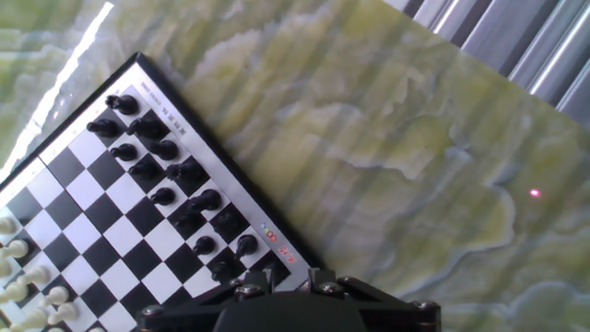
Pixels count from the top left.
Guess how far the spot at pixel (48,251) is from the lens. Give it in centimeters. Answer in JSON.
Answer: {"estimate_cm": 31.6}
How far does the camera sit from the spot at pixel (110,121)? Give it in centimeters. Answer in JSON.
Answer: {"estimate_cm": 30.5}
How far from the camera would you say the spot at pixel (427,47) is? Give it in centimeters. Answer in JSON.
Answer: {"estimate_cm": 29.7}
distance camera the spot at pixel (358,34)
Give it in centimeters. Answer in JSON.
Answer: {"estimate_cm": 30.2}
Would you say the spot at pixel (5,302) sits under 20 centimeters away from the camera? Answer in JSON.
Answer: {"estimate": false}
distance from camera to the spot at pixel (501,257)? Give it in centimeters. Answer in JSON.
Answer: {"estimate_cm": 29.6}
Give the depth of the spot at pixel (158,23) relative to the camera. Give it in centimeters. Answer in JSON.
Answer: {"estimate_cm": 31.7}
